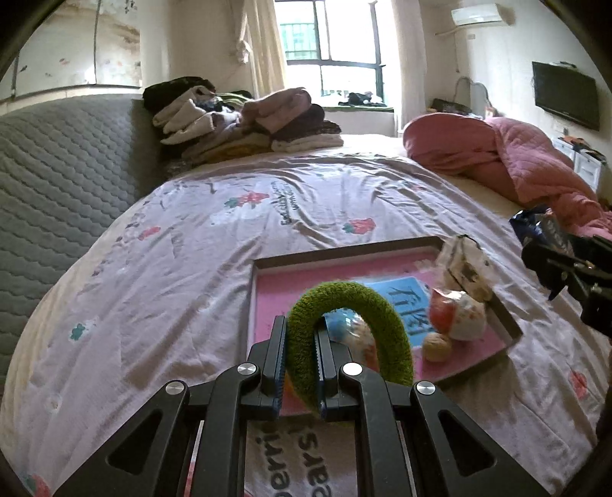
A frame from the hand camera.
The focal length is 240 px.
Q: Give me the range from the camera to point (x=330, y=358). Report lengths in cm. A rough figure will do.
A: 8 cm.
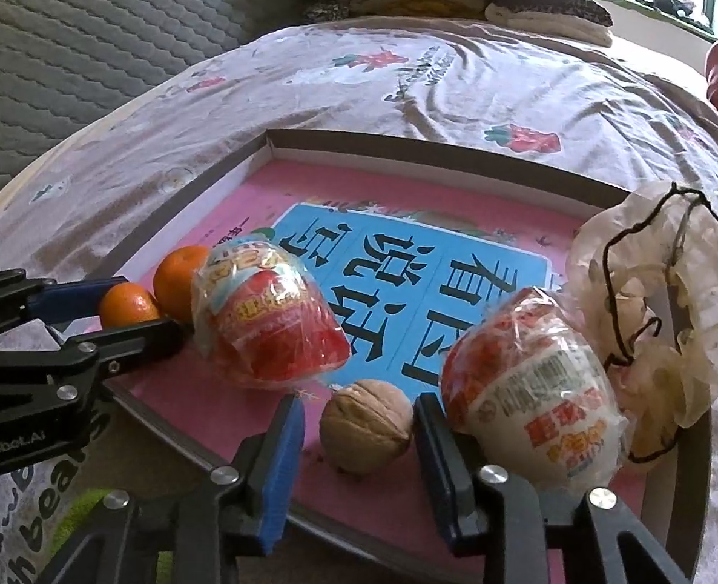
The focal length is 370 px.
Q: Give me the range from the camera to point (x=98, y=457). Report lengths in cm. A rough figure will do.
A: 13 cm.
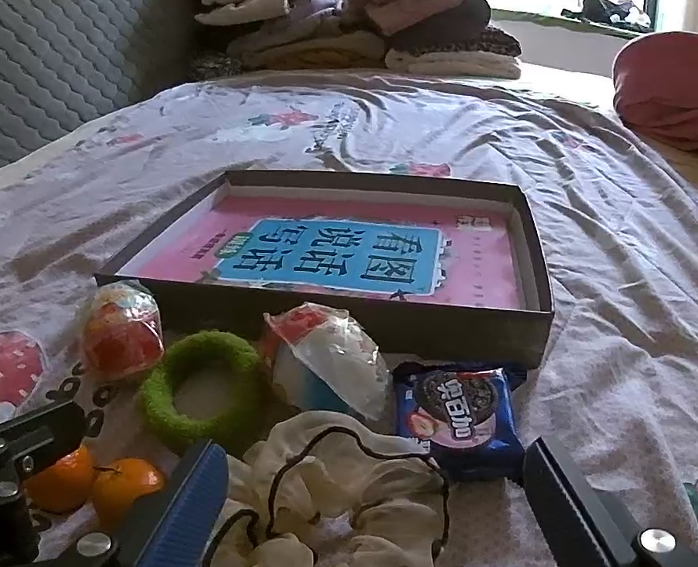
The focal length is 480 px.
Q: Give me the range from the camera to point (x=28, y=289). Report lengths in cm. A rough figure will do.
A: 35 cm.
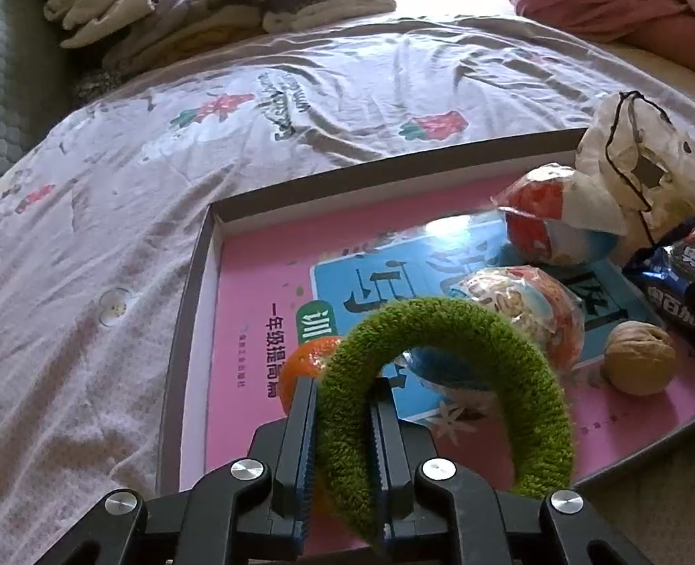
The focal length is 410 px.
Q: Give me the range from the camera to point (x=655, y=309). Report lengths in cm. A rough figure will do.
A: 16 cm.
